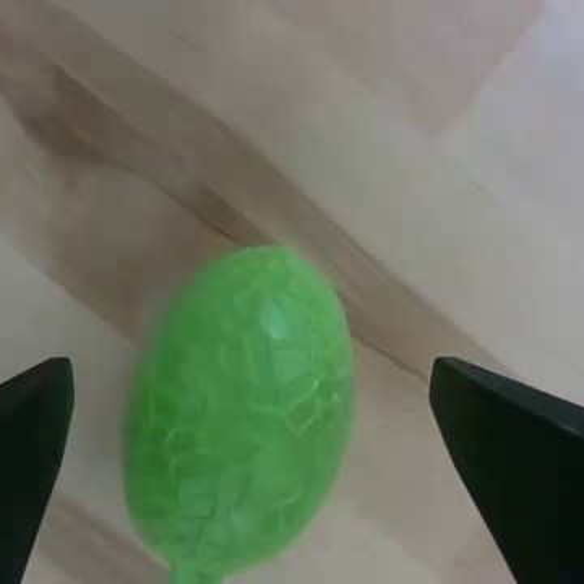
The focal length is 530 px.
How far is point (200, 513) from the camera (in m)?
0.10
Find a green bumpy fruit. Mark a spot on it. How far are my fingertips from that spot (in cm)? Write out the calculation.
Where the fingertips would meet: at (270, 382), depth: about 10.9 cm
Green bumpy fruit: at (240, 419), depth: about 9.9 cm
Ahead = object depth - fingertip depth = 9.9 - 10.9 = -1.0 cm
Right of the fingertips: about -0.7 cm
Down from the fingertips: about 0.5 cm
Distance = sqrt(ahead^2 + right^2 + down^2) = sqrt((-1.0)^2 + (-0.7)^2 + 0.5^2) = 1.3 cm
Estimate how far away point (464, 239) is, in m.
0.14
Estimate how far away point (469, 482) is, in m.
0.10
